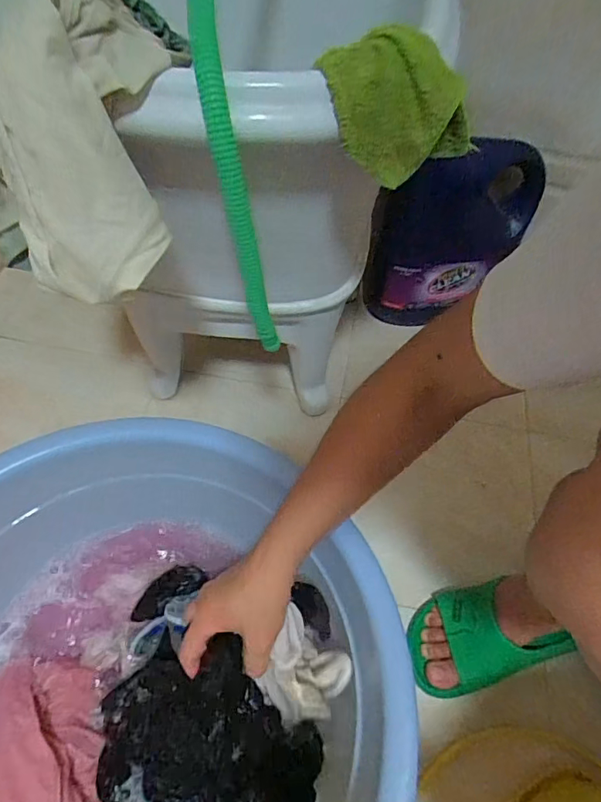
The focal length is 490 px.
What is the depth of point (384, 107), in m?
0.33
